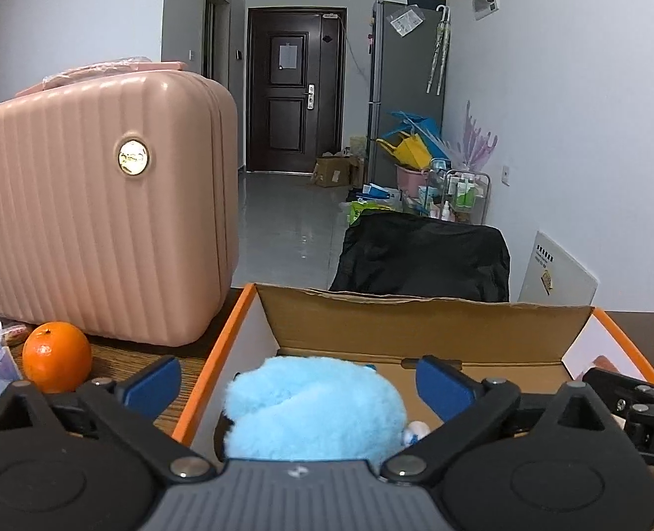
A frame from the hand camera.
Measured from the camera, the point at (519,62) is 51.8 inches away.
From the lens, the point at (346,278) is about 40.5 inches away.
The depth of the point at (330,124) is 169.1 inches.
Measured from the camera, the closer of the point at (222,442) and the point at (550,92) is the point at (222,442).
